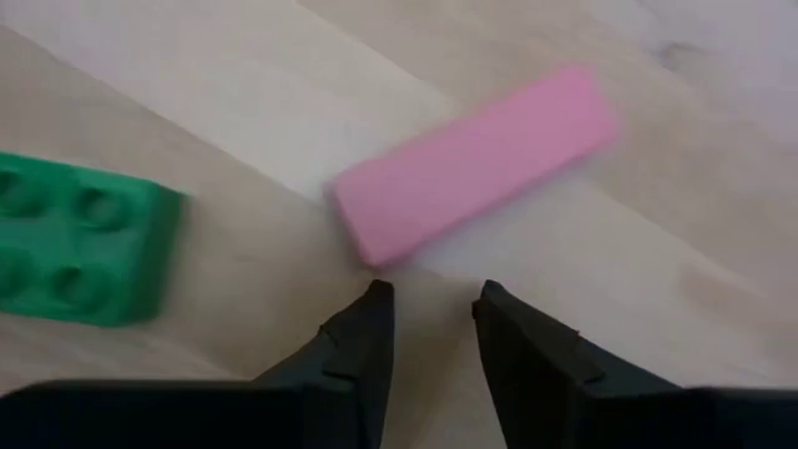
Put a dot at the midpoint of the green block seen at (87, 218) and the pink block seen at (458, 170): is the green block seen at (87, 218) to the dot's right or left?
left
If a laser pointer held at the green block seen at (87, 218) put its dot on the pink block seen at (458, 170), in which direction across the image was it shining, left or right?
right
